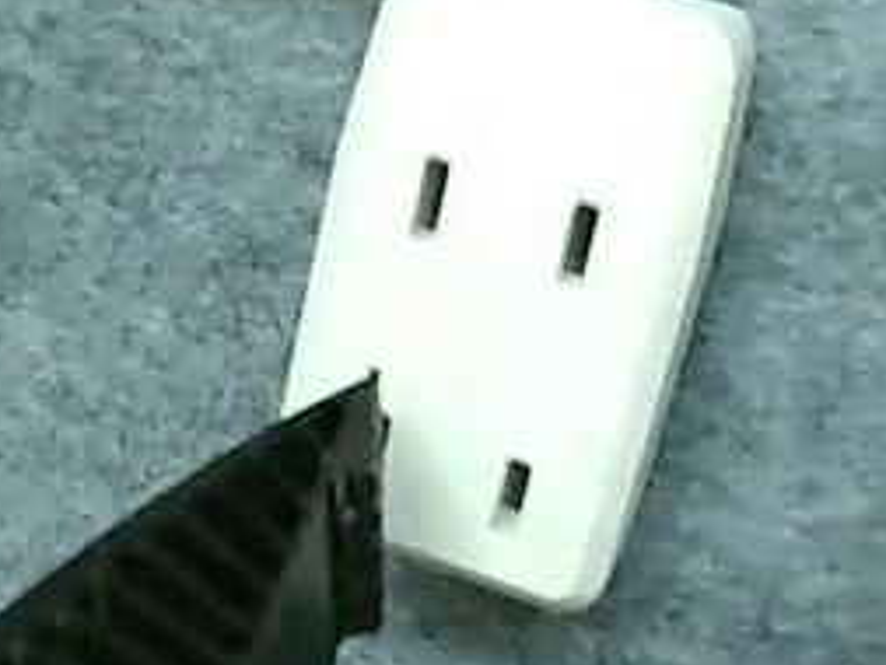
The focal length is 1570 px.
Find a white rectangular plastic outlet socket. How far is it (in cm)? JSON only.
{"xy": [537, 246], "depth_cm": 13.1}
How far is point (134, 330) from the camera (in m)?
0.158
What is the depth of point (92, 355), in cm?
16.0
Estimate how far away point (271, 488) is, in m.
0.115
